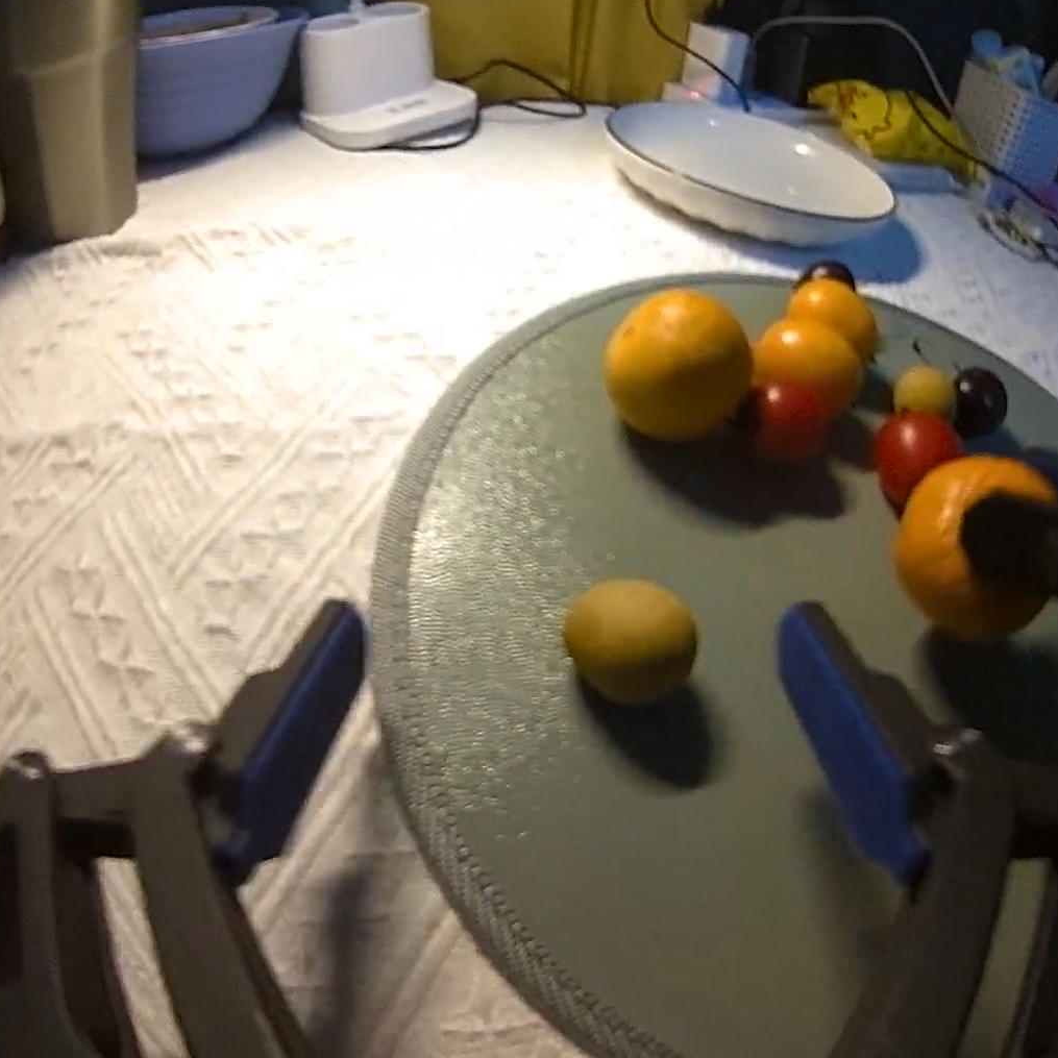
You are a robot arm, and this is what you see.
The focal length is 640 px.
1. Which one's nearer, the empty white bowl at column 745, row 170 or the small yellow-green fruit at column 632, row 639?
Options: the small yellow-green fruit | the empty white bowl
the small yellow-green fruit
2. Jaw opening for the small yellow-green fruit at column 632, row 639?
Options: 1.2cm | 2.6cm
2.6cm
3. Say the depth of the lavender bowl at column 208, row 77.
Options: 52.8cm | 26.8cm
26.8cm
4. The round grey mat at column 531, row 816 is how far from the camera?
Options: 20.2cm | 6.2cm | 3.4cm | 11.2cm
11.2cm
